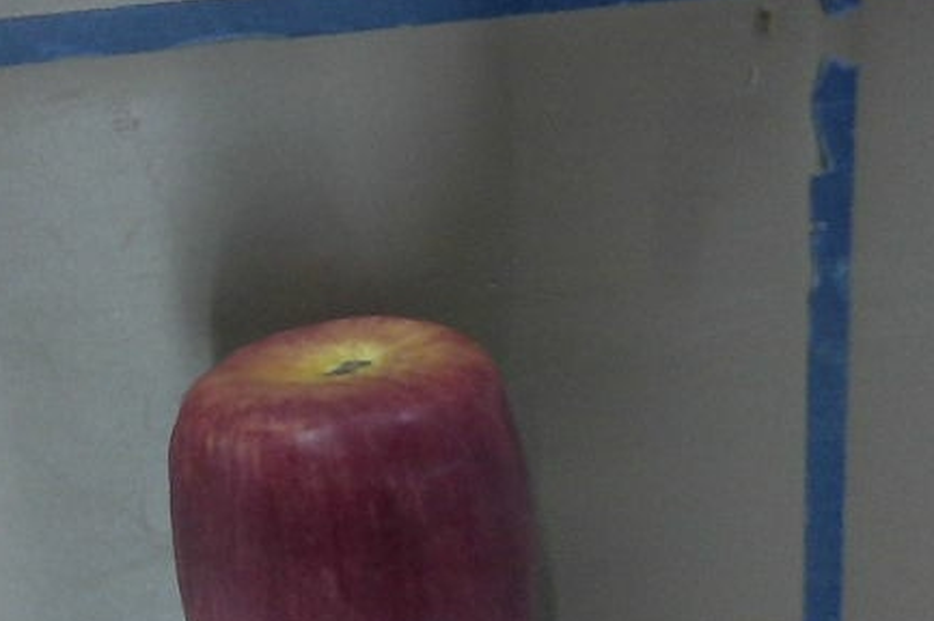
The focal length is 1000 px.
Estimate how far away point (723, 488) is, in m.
0.246
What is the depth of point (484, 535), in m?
0.180
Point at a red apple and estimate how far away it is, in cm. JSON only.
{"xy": [354, 516], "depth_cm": 17.1}
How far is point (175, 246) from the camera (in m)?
0.230
